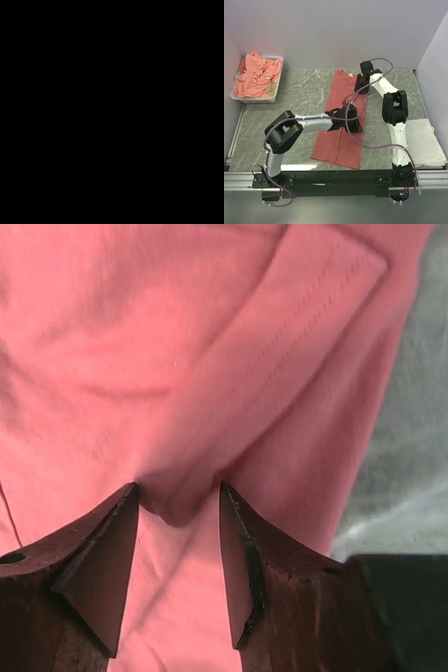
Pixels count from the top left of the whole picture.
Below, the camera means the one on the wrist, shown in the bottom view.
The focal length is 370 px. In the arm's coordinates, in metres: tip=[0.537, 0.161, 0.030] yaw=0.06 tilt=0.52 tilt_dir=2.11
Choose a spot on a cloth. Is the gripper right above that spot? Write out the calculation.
Cloth: at (119, 336)
Where the gripper would land: (177, 491)
Offset right in the picture ≈ -0.019 m
Offset up in the picture ≈ 0.060 m
Picture right, in the arm's axes = (cos(yaw), sin(yaw)) = (cos(0.06), sin(0.06)) = (0.998, 0.060)
Picture up, in the arm's axes = (-sin(yaw), cos(yaw)) = (-0.060, 0.998)
Move = offset right * picture right + offset up * picture up = -0.019 * (0.998, 0.060) + 0.060 * (-0.060, 0.998) = (-0.023, 0.059) m
Target = tip + move = (0.537, 0.161) + (-0.023, 0.059) = (0.514, 0.220) m
Distance to move = sqrt((-0.023)^2 + 0.059^2) = 0.063 m
Lined up (within 0.02 m)? 0.063 >= 0.02, so no
